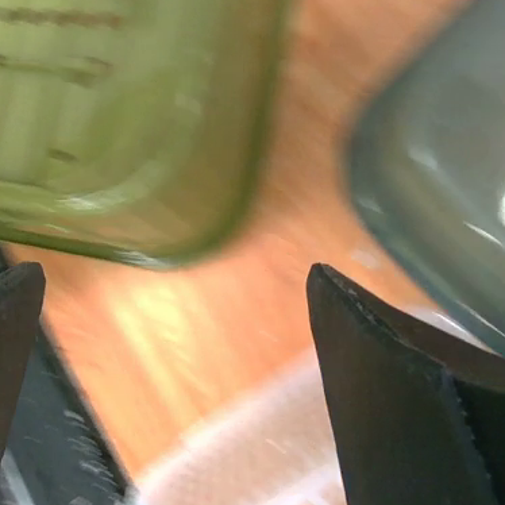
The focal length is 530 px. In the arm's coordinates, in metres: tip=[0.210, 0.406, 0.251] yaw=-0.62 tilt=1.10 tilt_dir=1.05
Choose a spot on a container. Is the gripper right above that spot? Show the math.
Container: pixel (47, 73)
Going straight down, the gripper lands at: (247, 309)
Offset right in the picture ≈ -0.085 m
Offset up in the picture ≈ 0.111 m
Picture right, in the arm's axes = (cos(yaw), sin(yaw)) = (cos(-0.62), sin(-0.62)) = (0.814, -0.581)
Picture up, in the arm's axes = (-sin(yaw), cos(yaw)) = (0.581, 0.814)
Move = offset right × picture right + offset up × picture up = -0.085 × (0.814, -0.581) + 0.111 × (0.581, 0.814) = (-0.005, 0.140) m
Goal = tip + move = (0.210, 0.406) + (-0.005, 0.140) = (0.205, 0.546) m
Distance to move = √((-0.005)² + 0.140²) = 0.140 m
Lined up (within 0.02 m)? 0.140 ≥ 0.02, so no
